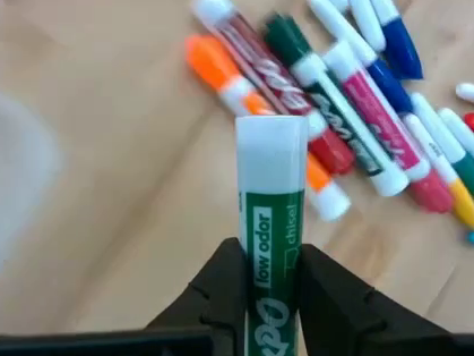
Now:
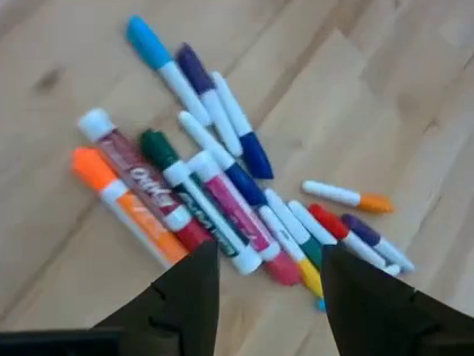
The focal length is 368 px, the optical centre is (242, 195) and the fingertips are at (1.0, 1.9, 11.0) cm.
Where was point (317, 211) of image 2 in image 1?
out of view
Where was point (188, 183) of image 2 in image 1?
[323, 80]
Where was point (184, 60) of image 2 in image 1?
out of view
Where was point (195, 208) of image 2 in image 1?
[331, 112]
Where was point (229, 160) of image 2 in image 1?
[370, 54]
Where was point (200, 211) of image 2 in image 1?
[338, 116]
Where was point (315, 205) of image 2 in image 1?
[471, 115]
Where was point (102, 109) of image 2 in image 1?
out of view
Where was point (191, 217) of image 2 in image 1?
[326, 124]
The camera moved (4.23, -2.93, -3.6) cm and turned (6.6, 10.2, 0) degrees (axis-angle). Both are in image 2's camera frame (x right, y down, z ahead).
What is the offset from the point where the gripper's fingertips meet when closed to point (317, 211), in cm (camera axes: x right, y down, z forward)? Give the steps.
Match in image 1: out of view, so can't triangulate
Depth ~ 28.2 cm
Right of the camera = (x - centre x) * depth / focal length = (317 - 242) * 28.2 / 368 = 5.7 cm
Down from the camera = (y - centre y) * depth / focal length = (211 - 195) * 28.2 / 368 = 1.2 cm
Offset = (right, down, depth) - fingertips = (5.7, 1.2, 28.2) - (1.0, 1.9, 11.0) = (4.7, -0.7, 17.2) cm
Between the fingers? no
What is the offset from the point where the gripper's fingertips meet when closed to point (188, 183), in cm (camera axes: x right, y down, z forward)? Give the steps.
Match in image 1: (323, 80)
Lens distortion: small
Corrected for the turn = (323, 80) rotated by (-6.6, -10.2, 0) degrees = (255, 127)
Parallax in x = 255 - 188 = 67 px
Pixels from centre = 255 - 242 = 13 px
Depth = (focal length * move right - pixels from centre * move ahead) / parallax = (368 * 4.23 - 13 * (-3.6)) / 67 = (1556.64 - (-46.8)) / 67 = 1603.44 / 67 = 23.9 cm
Right of the camera = (x - centre x) * depth / focal length = (188 - 242) * 23.9 / 368 = -3.5 cm
Down from the camera = (y - centre y) * depth / focal length = (183 - 195) * 23.9 / 368 = -0.8 cm
Offset = (right, down, depth) - fingertips = (-3.5, -0.8, 23.9) - (1.0, 1.9, 11.0) = (-4.5, -2.7, 12.9) cm
Between the fingers? no
